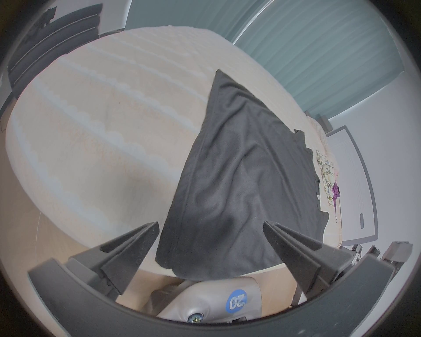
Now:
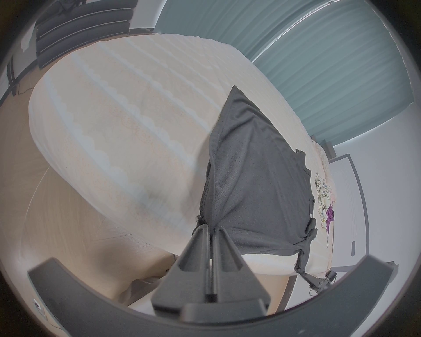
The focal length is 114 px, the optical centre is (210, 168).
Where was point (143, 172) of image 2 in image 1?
[123, 206]
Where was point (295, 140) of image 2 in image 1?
[291, 120]
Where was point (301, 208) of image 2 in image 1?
[308, 193]
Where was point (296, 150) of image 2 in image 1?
[294, 130]
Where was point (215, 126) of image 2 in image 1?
[203, 123]
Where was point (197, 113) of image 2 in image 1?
[177, 111]
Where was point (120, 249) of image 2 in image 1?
hidden
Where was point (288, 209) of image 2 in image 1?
[297, 199]
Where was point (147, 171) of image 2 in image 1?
[127, 204]
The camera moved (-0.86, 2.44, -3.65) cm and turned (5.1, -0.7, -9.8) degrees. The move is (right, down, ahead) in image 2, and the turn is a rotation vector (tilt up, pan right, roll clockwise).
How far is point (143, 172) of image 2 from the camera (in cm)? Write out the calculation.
Match in image 1: (123, 206)
Lens distortion: too large to triangulate
Depth ≈ 12.4 cm
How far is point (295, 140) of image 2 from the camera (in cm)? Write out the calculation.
Match in image 1: (291, 120)
Lens distortion: too large to triangulate
Depth ≈ 54.5 cm
